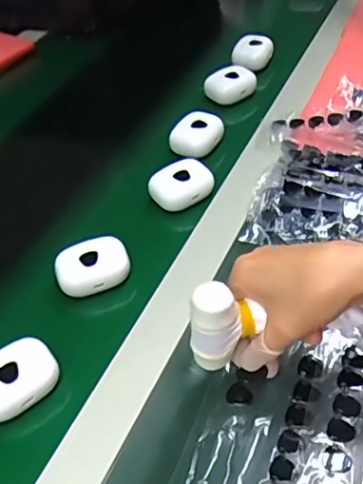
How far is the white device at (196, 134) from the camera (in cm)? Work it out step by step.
Opposite edges: (169, 134), (223, 134)
Actual size ≈ 5.7 cm
Size in pixels = 223 − 169 = 54 px
Focal length ≈ 530 px
Distance = focal length × actual size ÷ size in pixels = 530 × 5.7 ÷ 54 = 55.9 cm
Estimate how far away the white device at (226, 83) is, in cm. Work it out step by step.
Opposite edges: (203, 85), (256, 85)
Actual size ≈ 6.2 cm
Size in pixels = 256 − 203 = 53 px
Distance = focal length × actual size ÷ size in pixels = 530 × 6.2 ÷ 53 = 62.0 cm
